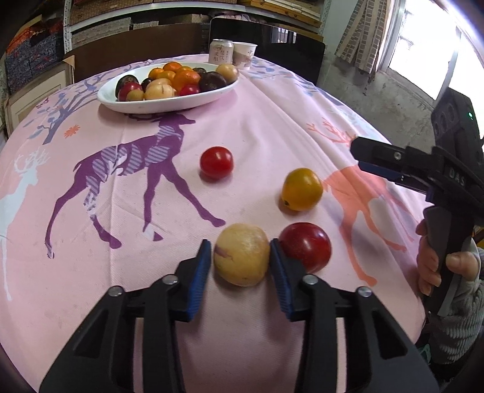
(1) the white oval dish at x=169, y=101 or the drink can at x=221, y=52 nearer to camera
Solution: the white oval dish
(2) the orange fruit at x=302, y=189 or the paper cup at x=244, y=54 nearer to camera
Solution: the orange fruit
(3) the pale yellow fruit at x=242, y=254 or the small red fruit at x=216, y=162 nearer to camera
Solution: the pale yellow fruit
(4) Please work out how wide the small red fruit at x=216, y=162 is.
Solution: 3.0 cm
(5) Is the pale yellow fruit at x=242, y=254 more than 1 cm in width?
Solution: yes
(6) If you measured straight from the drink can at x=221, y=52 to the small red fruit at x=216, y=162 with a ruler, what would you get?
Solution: 41.1 cm
